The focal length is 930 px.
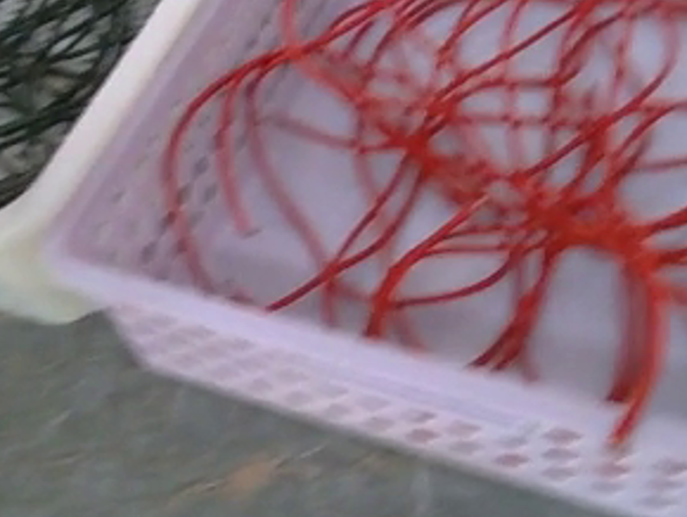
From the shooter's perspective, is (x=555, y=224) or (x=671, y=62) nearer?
(x=555, y=224)

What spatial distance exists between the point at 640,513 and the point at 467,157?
0.527 feet

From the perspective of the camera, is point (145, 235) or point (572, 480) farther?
point (145, 235)

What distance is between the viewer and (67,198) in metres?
0.28

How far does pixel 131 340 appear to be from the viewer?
1.105 ft

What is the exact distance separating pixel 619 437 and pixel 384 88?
231mm

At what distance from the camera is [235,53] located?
37.1 centimetres

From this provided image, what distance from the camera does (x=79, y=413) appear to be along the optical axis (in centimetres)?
35.3

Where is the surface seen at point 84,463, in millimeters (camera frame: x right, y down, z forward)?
(-97, 77, 340)

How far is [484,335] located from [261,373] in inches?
3.44

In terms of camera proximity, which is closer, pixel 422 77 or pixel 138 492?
pixel 138 492

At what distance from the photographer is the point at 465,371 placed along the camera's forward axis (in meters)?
0.25

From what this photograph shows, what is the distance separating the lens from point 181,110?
1.118 feet

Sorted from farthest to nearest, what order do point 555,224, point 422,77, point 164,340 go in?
point 422,77 → point 555,224 → point 164,340

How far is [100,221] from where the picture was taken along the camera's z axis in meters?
0.31

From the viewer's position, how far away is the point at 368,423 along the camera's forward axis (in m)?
0.31

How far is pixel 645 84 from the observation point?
0.41 metres

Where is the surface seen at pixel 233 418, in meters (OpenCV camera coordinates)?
(-0.041, 0.060, 0.342)

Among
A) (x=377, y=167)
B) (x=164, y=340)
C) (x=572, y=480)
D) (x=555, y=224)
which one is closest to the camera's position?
(x=572, y=480)

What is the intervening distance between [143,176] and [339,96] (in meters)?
0.12

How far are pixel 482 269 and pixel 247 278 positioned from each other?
93 millimetres

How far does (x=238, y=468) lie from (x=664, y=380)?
0.15m

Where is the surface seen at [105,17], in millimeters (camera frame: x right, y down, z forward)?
(-122, -122, 468)
